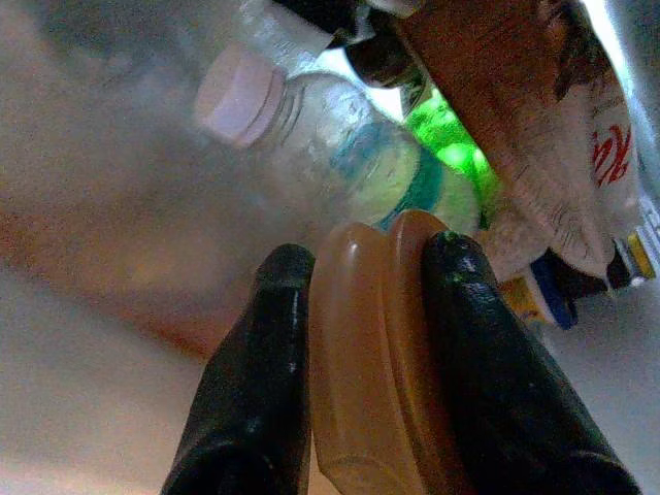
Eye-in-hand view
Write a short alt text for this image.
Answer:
Gripper fingertips in front of a clear plastic bottle and assorted packaging.
From where this photo was taken, how far away is pixel (369, 285)? Give it in cm. Digits only.
Answer:
8
depth of pixel (356, 444)
Give it in cm. Digits only.
Answer:
6
Checking: how far is pixel (506, 416) from my camera right now? Give it in cm. Digits only.
Answer:
5
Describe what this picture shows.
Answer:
A gripper with black fingers and tan, rubbery tips points toward a clear plastic bottle with a pale cap, with a green translucent object, a brown and white bag with red lettering and other items nearby.
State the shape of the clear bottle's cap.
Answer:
The cap is a short cylinder.
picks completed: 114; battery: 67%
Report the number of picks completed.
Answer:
114 picks
